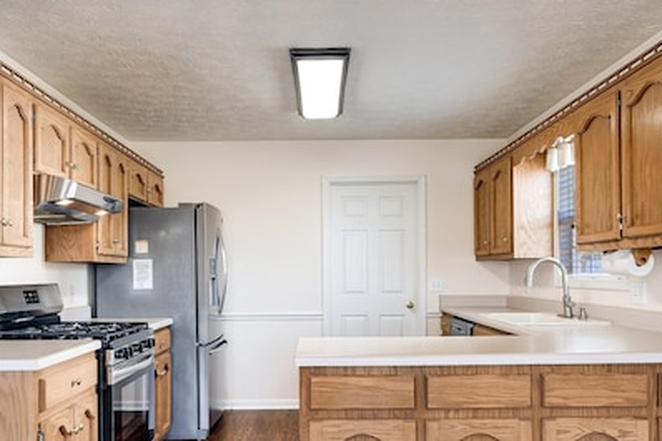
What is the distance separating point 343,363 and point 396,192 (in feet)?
10.1

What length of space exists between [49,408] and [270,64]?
2.03m

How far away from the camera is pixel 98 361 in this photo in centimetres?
258

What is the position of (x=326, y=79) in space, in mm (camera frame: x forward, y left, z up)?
(3146, 27, 776)

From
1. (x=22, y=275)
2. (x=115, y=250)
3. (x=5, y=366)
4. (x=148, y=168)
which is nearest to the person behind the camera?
(x=5, y=366)

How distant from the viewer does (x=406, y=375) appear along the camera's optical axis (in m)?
2.03

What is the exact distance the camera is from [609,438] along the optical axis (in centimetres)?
203

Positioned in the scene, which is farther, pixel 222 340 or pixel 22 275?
pixel 222 340

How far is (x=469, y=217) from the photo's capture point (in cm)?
489

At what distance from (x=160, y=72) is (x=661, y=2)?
2492 millimetres

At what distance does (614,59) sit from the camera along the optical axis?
10.5 feet

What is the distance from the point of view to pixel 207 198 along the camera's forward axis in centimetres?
481

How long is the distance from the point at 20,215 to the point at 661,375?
2.73 metres

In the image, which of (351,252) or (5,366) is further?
(351,252)

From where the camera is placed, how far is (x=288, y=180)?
15.9 feet

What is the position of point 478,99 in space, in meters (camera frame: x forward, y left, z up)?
(3.83, -0.98, 0.80)

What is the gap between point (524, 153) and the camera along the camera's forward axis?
12.4ft

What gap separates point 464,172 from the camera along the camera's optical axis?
16.2ft

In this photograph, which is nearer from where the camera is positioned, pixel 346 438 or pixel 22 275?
pixel 346 438

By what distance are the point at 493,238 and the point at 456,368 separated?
2430 millimetres

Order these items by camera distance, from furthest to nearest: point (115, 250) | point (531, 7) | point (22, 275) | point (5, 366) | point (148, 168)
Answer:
1. point (148, 168)
2. point (115, 250)
3. point (22, 275)
4. point (531, 7)
5. point (5, 366)

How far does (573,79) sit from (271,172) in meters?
2.44

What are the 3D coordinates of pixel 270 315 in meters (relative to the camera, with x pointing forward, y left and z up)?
(4.74, 0.53, -0.83)
